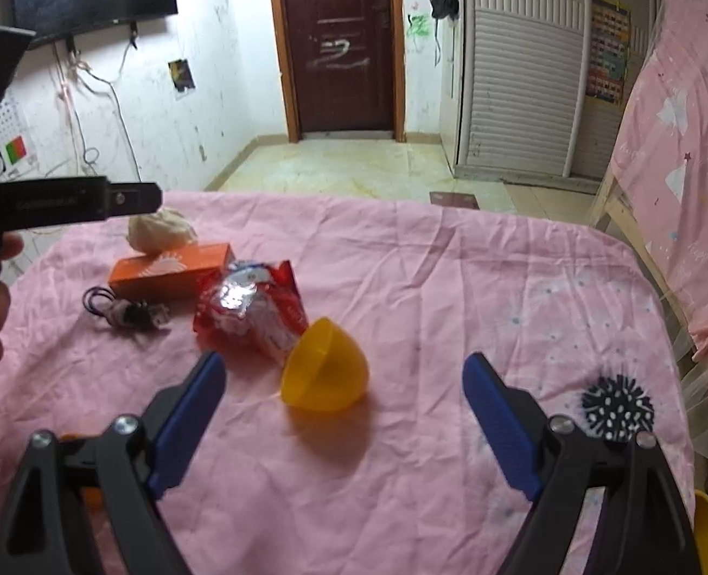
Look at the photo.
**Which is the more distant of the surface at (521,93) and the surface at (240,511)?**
the surface at (521,93)

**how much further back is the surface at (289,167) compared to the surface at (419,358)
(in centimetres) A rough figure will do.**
roughly 194 centimetres

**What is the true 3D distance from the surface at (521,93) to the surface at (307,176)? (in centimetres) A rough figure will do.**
roughly 139 centimetres

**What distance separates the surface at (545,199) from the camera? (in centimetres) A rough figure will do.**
roughly 172 centimetres

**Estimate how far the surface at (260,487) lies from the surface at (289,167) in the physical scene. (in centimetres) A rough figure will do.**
roughly 221 centimetres

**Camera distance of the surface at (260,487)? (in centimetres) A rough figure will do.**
roughly 12 centimetres

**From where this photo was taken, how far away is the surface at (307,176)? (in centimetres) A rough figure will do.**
roughly 198 centimetres

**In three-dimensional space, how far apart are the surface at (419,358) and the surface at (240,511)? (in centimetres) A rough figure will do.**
roughly 11 centimetres

